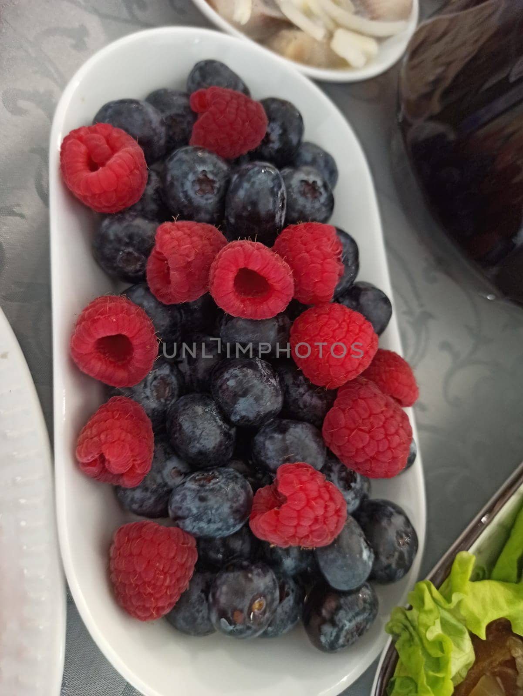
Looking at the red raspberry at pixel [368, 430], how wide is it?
0.023 meters
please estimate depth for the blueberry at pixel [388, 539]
0.143 meters
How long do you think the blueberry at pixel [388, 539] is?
0.019 meters
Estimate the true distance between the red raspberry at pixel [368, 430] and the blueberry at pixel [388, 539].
0.028 meters
